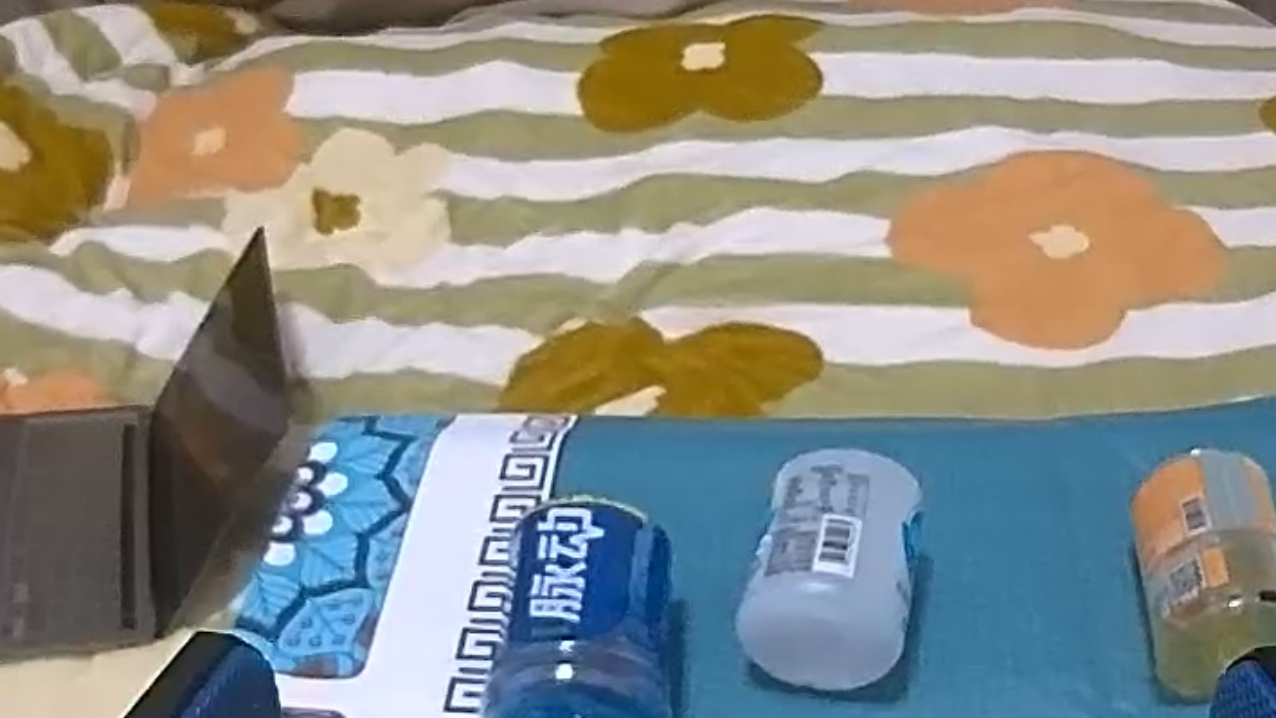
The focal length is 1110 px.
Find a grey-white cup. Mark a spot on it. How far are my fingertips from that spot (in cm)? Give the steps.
Where the fingertips would meet: pixel (743, 620), depth ≈ 13.1 cm
Grey-white cup: pixel (832, 571), depth ≈ 37.0 cm
Ahead = object depth − fingertip depth = 37.0 − 13.1 = 23.9 cm
Right of the fingertips ≈ 3.0 cm
Down from the fingertips ≈ 4.7 cm
Distance = √(ahead² + right² + down²) = √(23.9² + 3.0² + 4.7²) = 24.5 cm
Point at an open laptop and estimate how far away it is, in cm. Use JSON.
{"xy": [94, 490], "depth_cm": 76.3}
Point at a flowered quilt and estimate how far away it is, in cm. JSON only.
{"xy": [670, 202], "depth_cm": 100.6}
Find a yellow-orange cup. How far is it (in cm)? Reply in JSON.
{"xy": [1219, 571], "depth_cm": 35.7}
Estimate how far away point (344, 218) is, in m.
1.035
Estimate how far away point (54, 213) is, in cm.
104.6
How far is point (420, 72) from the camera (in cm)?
120.5
